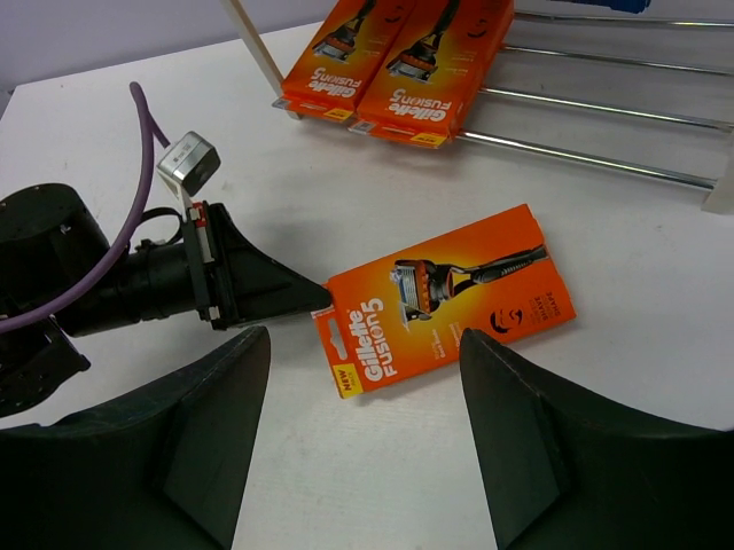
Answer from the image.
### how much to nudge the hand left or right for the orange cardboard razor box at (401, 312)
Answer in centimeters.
3.3 centimeters to the right

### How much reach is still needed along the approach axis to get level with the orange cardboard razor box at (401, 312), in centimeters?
around 13.2 centimeters

